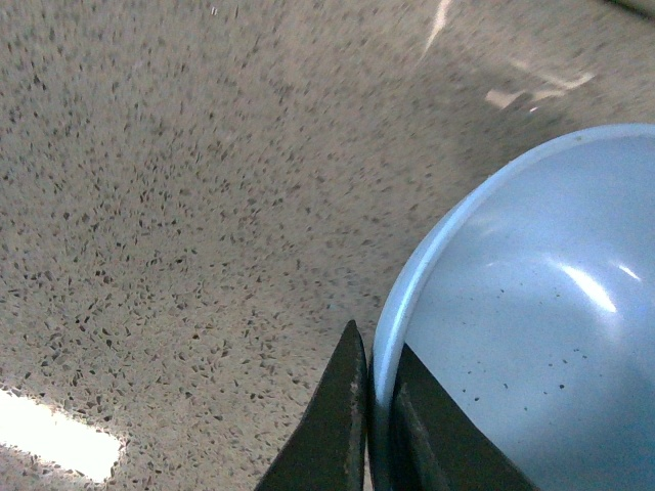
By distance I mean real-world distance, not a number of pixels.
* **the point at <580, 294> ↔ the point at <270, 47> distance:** 15 cm
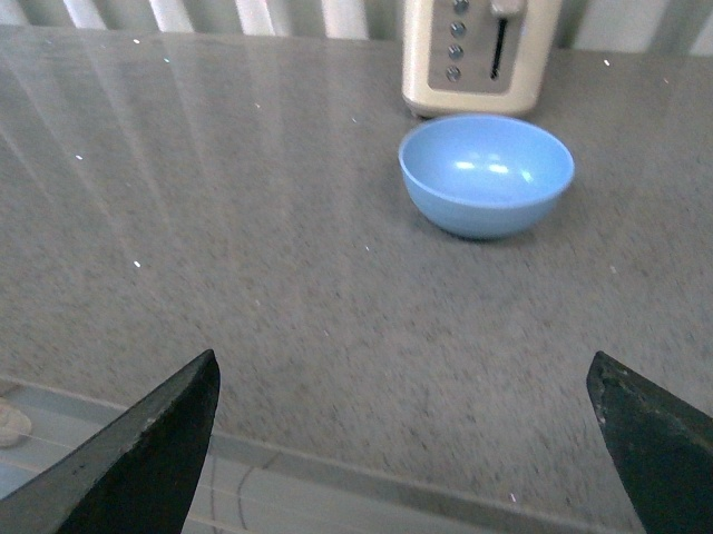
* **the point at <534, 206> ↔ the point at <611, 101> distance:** 34 cm
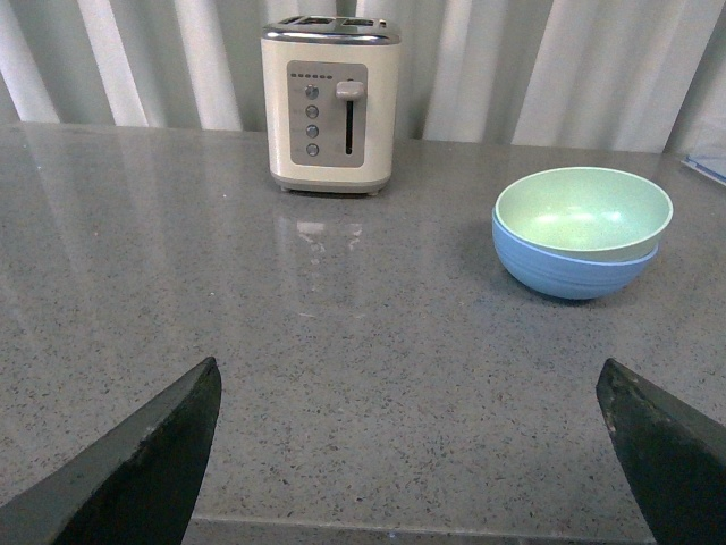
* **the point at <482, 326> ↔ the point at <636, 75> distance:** 64 cm
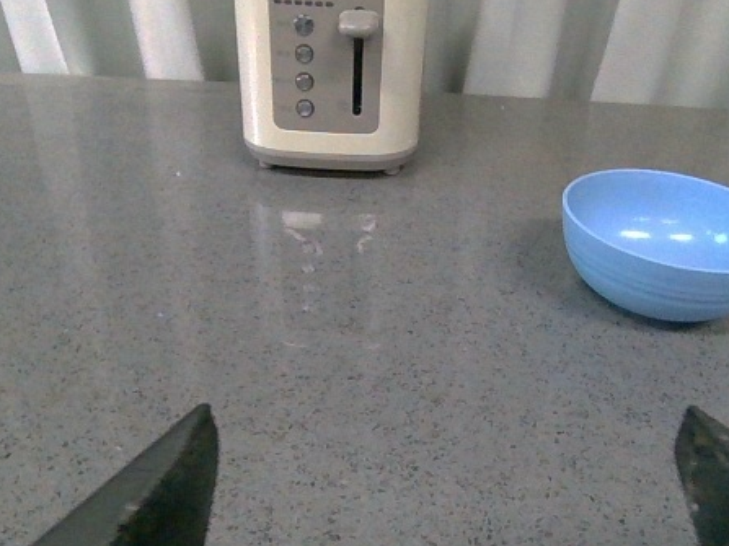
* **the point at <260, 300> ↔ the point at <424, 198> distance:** 19 cm
